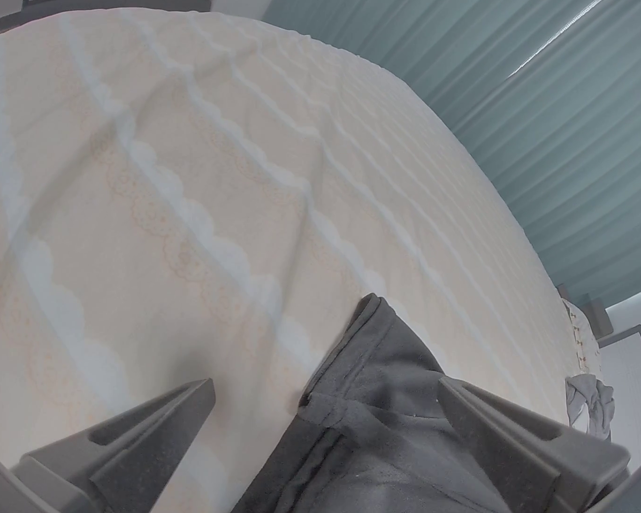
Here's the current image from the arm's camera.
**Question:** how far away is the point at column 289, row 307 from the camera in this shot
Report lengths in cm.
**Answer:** 13.0 cm

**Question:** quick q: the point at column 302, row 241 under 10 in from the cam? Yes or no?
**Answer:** yes

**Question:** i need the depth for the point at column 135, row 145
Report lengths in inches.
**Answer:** 4.7 in

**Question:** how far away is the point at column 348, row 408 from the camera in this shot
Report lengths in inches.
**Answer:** 4.5 in

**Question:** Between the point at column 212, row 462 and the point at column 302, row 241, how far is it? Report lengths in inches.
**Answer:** 5.0 in

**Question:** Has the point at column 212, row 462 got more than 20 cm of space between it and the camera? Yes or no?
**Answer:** no

